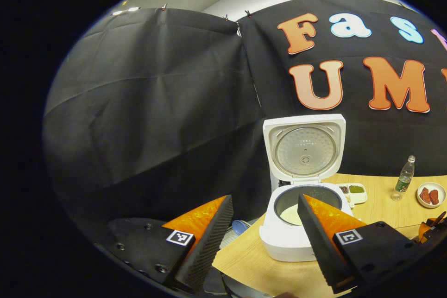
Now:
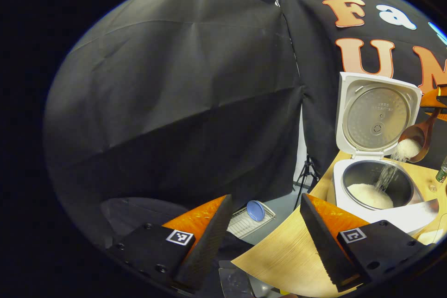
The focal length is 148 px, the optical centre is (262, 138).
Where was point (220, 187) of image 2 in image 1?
hidden
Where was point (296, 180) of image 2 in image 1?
hidden
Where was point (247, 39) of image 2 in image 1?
[206, 85]
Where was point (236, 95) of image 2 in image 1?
[200, 138]
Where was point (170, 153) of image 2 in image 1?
[157, 187]
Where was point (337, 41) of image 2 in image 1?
[290, 70]
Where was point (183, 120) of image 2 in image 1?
[162, 163]
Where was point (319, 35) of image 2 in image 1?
[275, 65]
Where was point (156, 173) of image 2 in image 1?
[149, 201]
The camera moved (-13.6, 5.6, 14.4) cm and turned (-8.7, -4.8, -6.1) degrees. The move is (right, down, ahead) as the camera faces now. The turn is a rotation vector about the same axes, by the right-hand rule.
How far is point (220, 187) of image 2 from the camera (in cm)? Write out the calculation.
Match in image 1: hidden, so can't triangulate
Depth by eye ≈ 64.9 cm
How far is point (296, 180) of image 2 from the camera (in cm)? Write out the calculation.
Match in image 1: hidden, so can't triangulate
Depth by eye ≈ 143.6 cm
